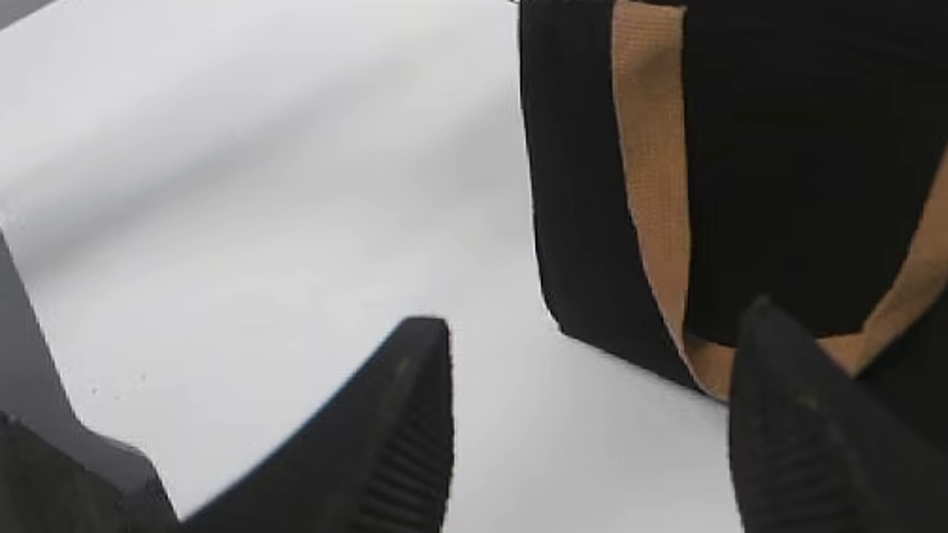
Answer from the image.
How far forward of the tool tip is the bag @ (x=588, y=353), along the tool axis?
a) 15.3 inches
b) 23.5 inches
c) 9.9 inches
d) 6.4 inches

c

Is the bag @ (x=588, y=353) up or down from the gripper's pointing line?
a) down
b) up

a

